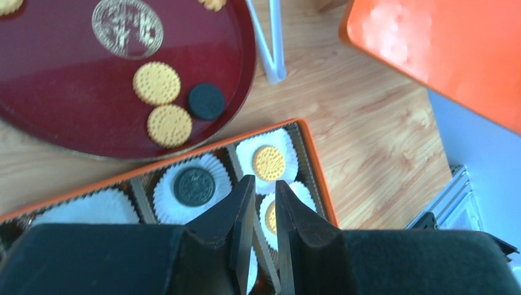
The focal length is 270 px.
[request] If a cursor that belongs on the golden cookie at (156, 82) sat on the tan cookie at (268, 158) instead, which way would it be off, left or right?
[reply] right
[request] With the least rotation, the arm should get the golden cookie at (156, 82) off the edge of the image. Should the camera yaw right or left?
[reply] right
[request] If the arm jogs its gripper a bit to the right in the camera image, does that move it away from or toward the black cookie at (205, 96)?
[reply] away from
